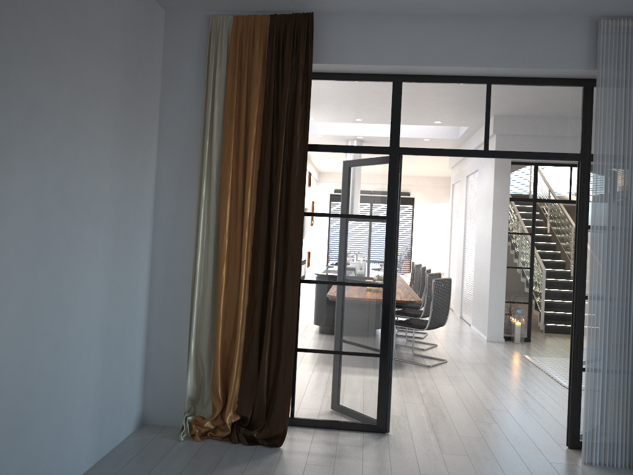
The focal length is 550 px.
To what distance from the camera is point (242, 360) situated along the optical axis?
3.92 m

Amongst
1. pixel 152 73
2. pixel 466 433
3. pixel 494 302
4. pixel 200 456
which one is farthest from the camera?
pixel 494 302

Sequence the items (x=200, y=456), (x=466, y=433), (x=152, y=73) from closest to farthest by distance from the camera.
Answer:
(x=200, y=456), (x=152, y=73), (x=466, y=433)

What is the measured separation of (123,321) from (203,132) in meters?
1.44

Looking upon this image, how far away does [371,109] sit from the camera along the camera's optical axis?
415 cm

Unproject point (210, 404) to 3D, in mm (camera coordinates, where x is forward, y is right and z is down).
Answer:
(3988, -761, 1203)

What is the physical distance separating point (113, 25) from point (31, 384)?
209 centimetres

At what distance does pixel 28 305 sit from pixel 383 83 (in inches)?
112

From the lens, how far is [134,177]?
3.71 metres

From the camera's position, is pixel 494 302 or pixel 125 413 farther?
pixel 494 302

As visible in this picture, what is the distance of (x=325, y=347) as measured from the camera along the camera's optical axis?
419cm

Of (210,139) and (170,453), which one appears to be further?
(210,139)

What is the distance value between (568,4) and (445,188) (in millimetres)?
13008

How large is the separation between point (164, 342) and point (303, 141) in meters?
1.79

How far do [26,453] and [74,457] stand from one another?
0.50 m

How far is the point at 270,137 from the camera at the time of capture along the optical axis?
3899 mm

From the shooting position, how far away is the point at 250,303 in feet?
12.9

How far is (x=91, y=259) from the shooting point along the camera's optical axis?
3.20 metres

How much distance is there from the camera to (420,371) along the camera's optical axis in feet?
20.1

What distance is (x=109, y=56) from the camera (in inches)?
128

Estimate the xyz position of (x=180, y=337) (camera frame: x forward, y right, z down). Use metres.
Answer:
(4.06, -1.00, 0.73)

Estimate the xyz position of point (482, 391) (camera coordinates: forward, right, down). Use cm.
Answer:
(545, 163, 151)
